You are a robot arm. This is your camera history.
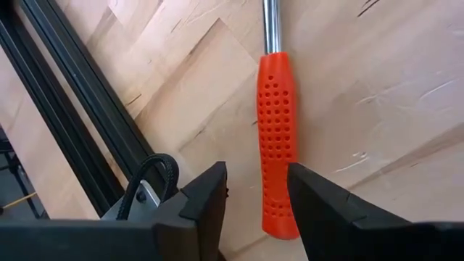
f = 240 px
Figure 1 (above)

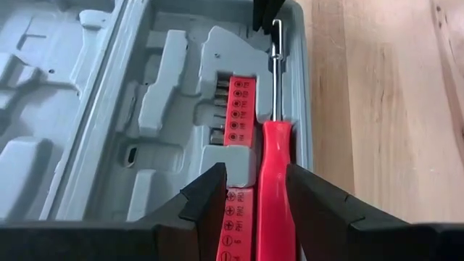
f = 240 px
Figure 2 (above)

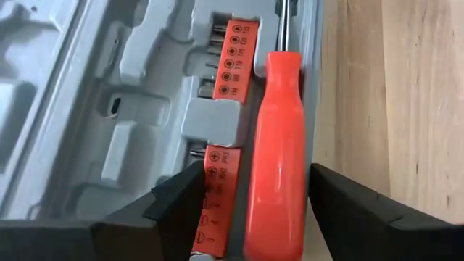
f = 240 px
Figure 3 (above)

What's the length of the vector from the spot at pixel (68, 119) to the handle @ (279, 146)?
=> Going straight from the spot at pixel (68, 119) to the handle @ (279, 146) covers 0.093 m.
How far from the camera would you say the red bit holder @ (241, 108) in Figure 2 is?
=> The depth of the red bit holder @ (241, 108) in Figure 2 is 0.142 m.
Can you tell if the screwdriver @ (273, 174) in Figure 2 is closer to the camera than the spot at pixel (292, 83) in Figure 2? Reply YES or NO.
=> YES
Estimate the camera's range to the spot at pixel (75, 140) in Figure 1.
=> Along the camera's viewing axis, the spot at pixel (75, 140) in Figure 1 is 0.214 m out.
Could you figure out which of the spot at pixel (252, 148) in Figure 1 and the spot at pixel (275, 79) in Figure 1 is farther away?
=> For the spot at pixel (252, 148) in Figure 1 versus the spot at pixel (275, 79) in Figure 1, the deeper object is the spot at pixel (252, 148) in Figure 1.
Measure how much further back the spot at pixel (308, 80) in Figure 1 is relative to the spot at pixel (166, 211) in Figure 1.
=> Compared with the spot at pixel (166, 211) in Figure 1, the spot at pixel (308, 80) in Figure 1 is farther from the lens by 0.072 m.
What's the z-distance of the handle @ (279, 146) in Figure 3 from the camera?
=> The distance from the camera to the handle @ (279, 146) in Figure 3 is 0.087 m.
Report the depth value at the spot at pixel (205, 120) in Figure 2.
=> From the lens, the spot at pixel (205, 120) in Figure 2 is about 0.146 m away.
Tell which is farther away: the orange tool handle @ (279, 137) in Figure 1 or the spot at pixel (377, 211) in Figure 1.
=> Between the orange tool handle @ (279, 137) in Figure 1 and the spot at pixel (377, 211) in Figure 1, the object deeper in the scene is the orange tool handle @ (279, 137) in Figure 1.
